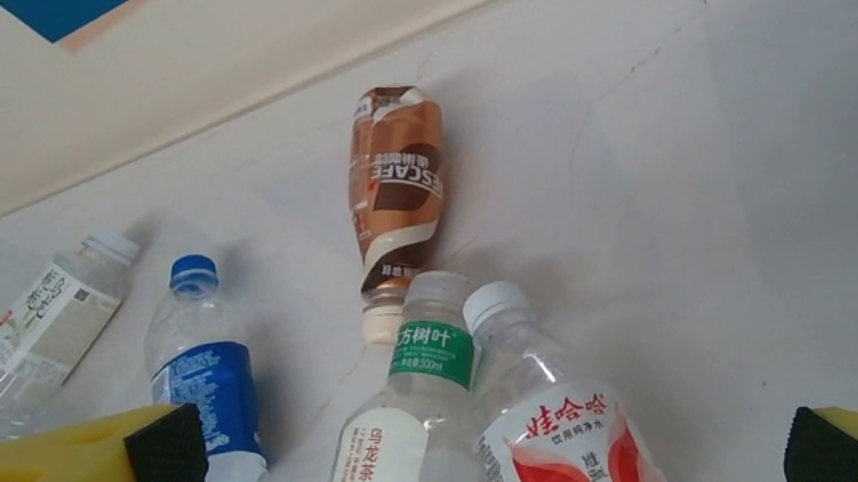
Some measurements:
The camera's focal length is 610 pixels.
Which side of the brown-wrapped bottle located at x=398, y=194 is the blue-capped bottle located at x=204, y=390 not on, right or left?
Right
Which edge of the image, left or right, should be trimmed inward to remove the blue-capped bottle located at x=204, y=390 while keeping the brown-wrapped bottle located at x=398, y=194?
Left
If you scatter-plot the objects' pixel coordinates on matplotlib's default y-up axes without inverting them, which of the blue-capped bottle located at x=204, y=390 or the brown-wrapped bottle located at x=398, y=194 is plotted higher?
The blue-capped bottle
